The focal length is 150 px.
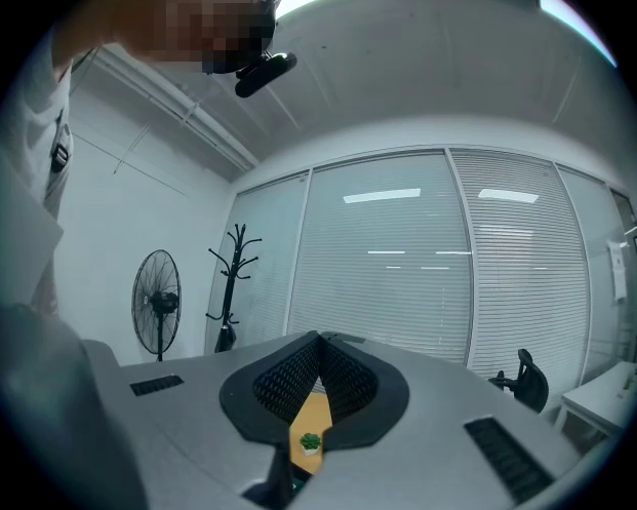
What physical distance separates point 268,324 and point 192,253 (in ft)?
3.62

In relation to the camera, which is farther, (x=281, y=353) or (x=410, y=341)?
(x=410, y=341)

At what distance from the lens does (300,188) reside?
1.27 m

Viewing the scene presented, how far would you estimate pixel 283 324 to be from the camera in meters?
0.97

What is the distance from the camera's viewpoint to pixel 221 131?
123.3 cm

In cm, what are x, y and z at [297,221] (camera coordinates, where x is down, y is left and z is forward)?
(-26.1, 15.8, 116.9)

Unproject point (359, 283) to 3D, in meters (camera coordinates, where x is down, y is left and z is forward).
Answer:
(0.163, -0.231, 0.851)

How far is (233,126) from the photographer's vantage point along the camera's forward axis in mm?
1641

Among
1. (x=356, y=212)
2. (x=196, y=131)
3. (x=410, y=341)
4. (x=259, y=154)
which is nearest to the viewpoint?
(x=410, y=341)

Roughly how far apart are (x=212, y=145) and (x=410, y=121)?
2019mm

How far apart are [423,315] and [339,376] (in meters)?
0.81

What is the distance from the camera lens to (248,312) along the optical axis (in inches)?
44.86

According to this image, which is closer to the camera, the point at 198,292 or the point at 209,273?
the point at 198,292

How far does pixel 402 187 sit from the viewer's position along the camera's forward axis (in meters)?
0.87

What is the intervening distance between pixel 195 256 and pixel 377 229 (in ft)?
5.61

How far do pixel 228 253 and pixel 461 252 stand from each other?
6.122 feet

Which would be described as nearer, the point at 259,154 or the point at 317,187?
the point at 317,187

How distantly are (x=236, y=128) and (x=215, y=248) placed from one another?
67.75 inches

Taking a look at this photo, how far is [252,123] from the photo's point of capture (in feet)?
5.64

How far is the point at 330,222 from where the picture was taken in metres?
1.04

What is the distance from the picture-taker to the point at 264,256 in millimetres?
1226

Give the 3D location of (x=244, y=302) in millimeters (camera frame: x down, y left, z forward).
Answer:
(393, 611, 1188)

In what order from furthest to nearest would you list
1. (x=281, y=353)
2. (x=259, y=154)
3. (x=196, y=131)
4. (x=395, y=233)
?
(x=259, y=154) → (x=196, y=131) → (x=395, y=233) → (x=281, y=353)
